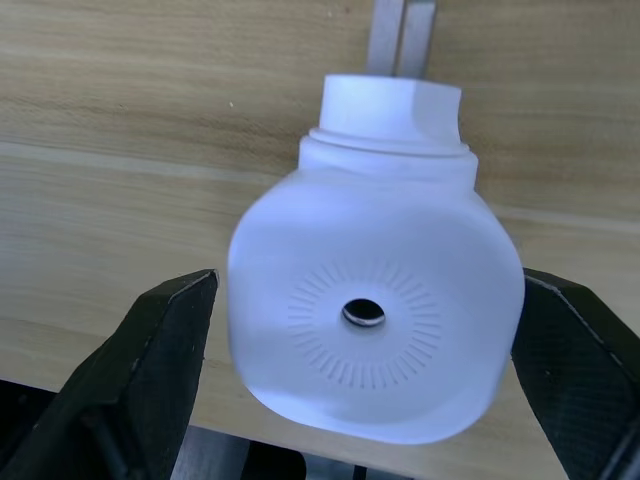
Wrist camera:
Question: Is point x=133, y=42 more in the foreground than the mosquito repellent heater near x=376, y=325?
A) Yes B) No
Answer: B

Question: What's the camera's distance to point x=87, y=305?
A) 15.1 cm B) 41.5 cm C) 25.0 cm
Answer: A

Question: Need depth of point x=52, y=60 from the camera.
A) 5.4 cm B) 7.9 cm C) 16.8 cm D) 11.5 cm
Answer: D

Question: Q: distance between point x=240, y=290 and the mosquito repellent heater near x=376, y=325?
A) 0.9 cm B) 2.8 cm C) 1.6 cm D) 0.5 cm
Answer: B

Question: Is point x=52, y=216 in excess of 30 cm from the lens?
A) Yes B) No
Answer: B

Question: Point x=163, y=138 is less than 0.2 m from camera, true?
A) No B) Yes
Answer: B

